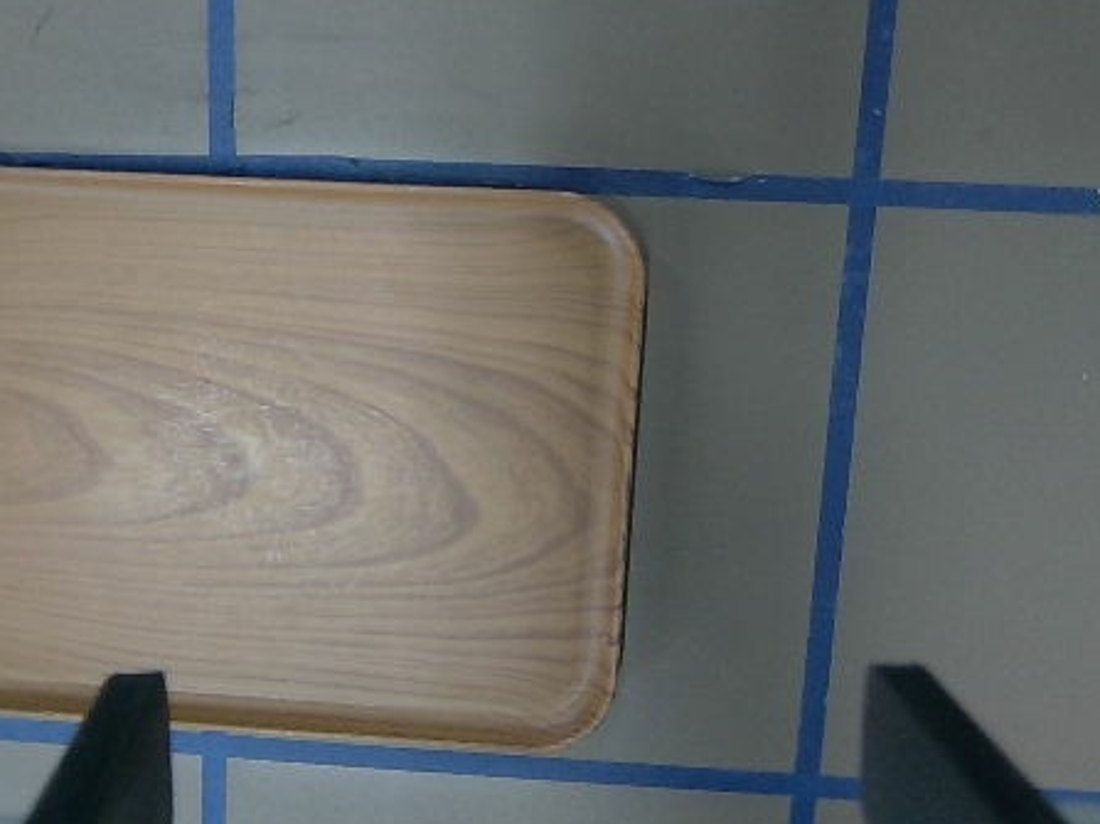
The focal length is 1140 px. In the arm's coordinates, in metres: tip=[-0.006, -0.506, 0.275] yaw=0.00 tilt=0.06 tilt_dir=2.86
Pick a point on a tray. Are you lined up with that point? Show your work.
Tray: at (274, 443)
Spot straight below the gripper: (500, 365)
Offset right in the image ~ -0.091 m
Offset up in the image ~ -0.032 m
Image right, in the arm's axes = (cos(yaw), sin(yaw)) = (cos(0.00), sin(0.00)) = (1.000, 0.000)
Image up, in the arm's axes = (-sin(yaw), cos(yaw)) = (0.000, 1.000)
Move = offset right * image right + offset up * image up = -0.091 * (1.000, 0.000) + (-0.032) * (0.000, 1.000) = (-0.091, -0.032) m
New position = tip + move = (-0.006, -0.506) + (-0.091, -0.032) = (-0.097, -0.538) m
Length of the move = sqrt((-0.091)**2 + (-0.032)**2) = 0.096 m
Lined up (within 0.02 m)? 0.096 >= 0.02, so no
